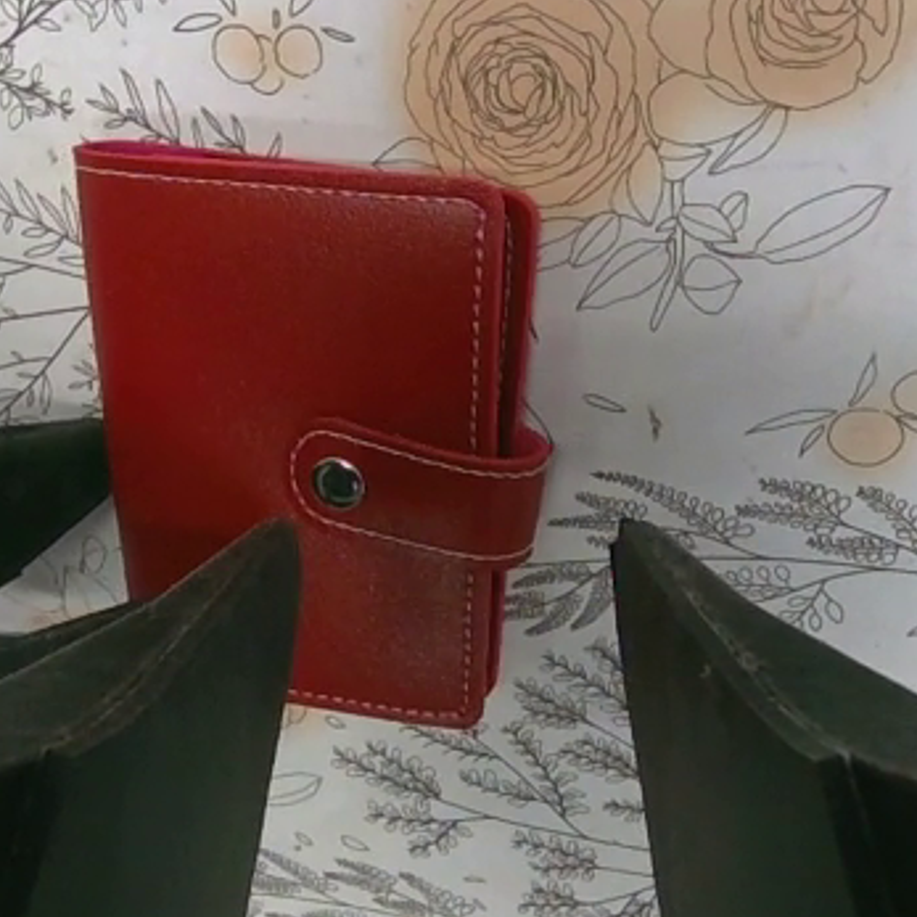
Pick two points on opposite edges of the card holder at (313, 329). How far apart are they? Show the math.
Real size ~ 7.9 cm
Opposite edges: (107, 434), (537, 434)
Size in pixels = 537 - 107 = 430 px
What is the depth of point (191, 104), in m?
0.175
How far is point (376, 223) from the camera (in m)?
0.158
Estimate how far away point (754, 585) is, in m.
0.185
